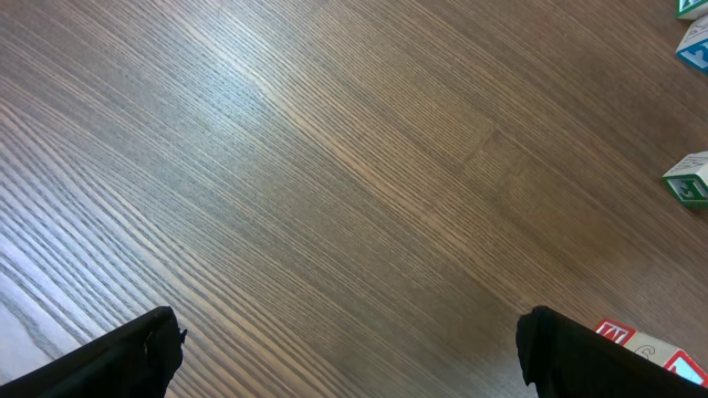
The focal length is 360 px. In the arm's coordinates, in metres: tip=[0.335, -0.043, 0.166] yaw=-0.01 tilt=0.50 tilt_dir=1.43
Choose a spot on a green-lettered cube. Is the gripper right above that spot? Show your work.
Green-lettered cube: at (687, 176)
Spot straight below the gripper: (337, 253)
Error right in the picture ~ 0.264 m
Error up in the picture ~ 0.062 m
Picture right, in the arm's axes = (cos(yaw), sin(yaw)) = (cos(-0.01), sin(-0.01)) = (1.000, -0.010)
Picture up, in the arm's axes = (-sin(yaw), cos(yaw)) = (0.010, 1.000)
Move = error right * picture right + error up * picture up = 0.264 * (1.000, -0.010) + 0.062 * (0.010, 1.000) = (0.265, 0.059) m
Goal = tip + move = (0.335, -0.043) + (0.265, 0.059) = (0.600, 0.016) m
Length of the move = sqrt(0.265**2 + 0.059**2) = 0.271 m
Lined up (within 0.02 m)? 0.271 >= 0.02, so no
